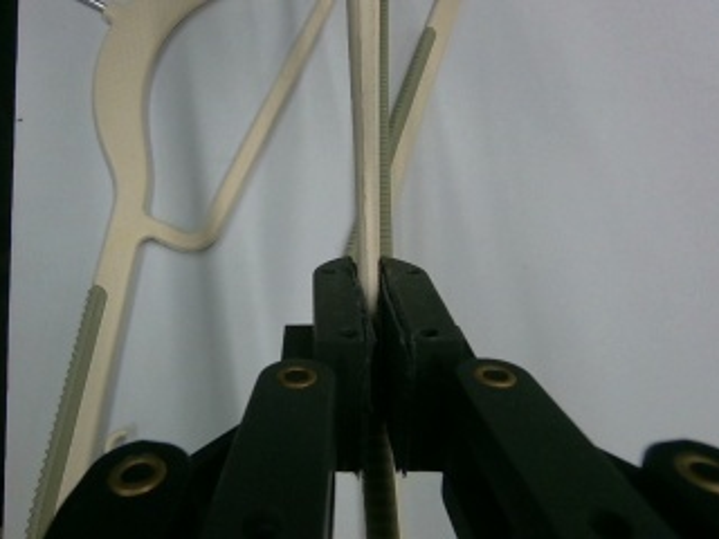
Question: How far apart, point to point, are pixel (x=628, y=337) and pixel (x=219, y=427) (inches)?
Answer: Just about 6.9 inches.

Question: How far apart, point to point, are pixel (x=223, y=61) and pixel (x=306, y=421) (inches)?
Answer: Just about 6.8 inches.

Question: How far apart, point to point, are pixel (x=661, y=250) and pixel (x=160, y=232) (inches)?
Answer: Just about 9.0 inches.

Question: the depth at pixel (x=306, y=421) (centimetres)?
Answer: Maybe 6.3 centimetres.

